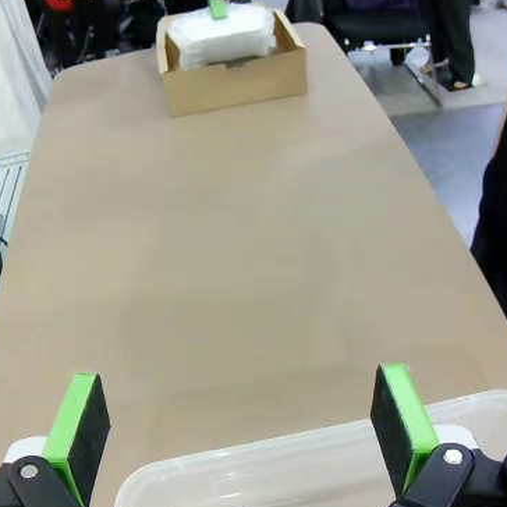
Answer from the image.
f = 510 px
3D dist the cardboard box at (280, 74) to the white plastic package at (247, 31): 9.3 cm
